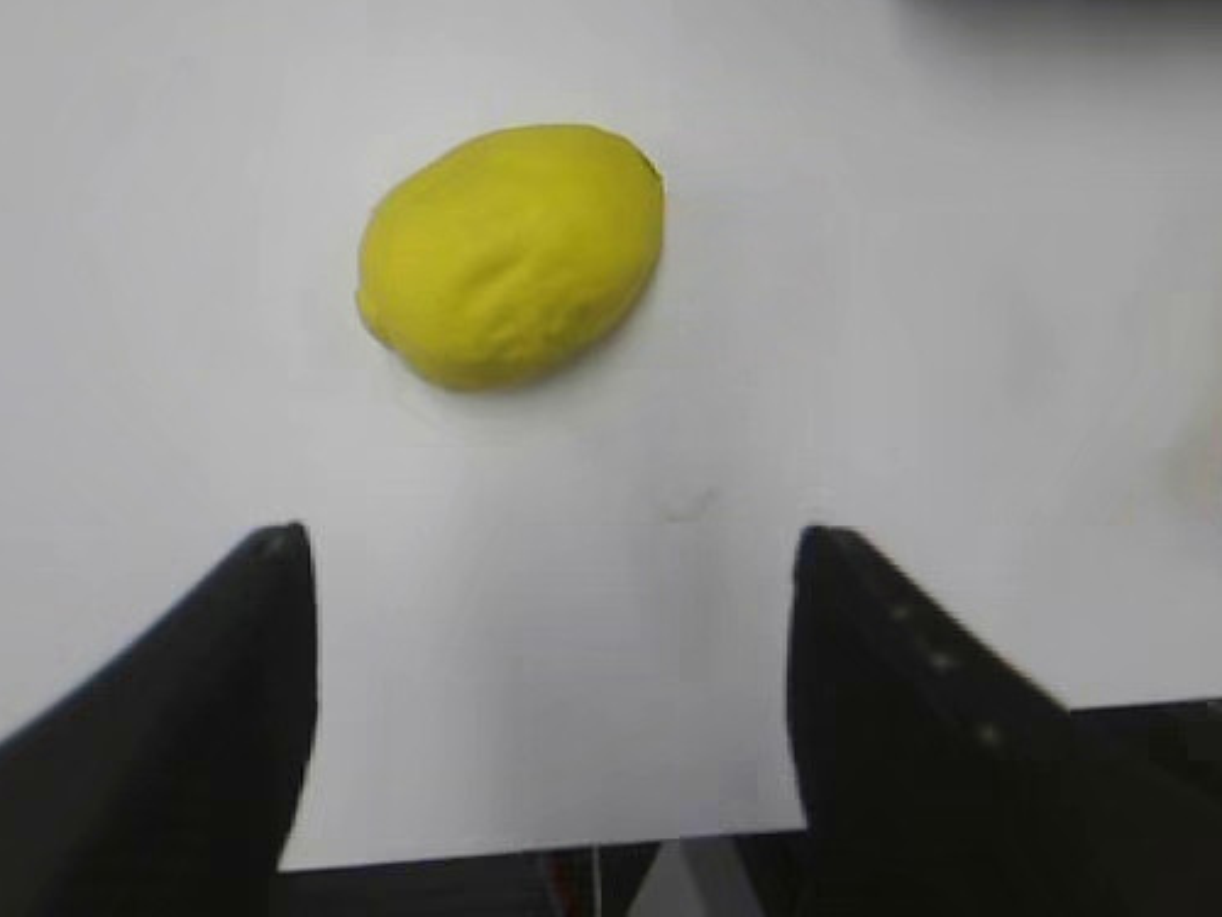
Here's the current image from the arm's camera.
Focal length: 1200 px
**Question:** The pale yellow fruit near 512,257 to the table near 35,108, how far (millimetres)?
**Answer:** 170 mm

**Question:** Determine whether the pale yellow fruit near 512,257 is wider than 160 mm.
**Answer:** nope

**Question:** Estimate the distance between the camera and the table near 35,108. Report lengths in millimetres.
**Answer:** 367 mm

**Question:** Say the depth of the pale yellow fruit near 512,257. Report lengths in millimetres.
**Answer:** 293 mm

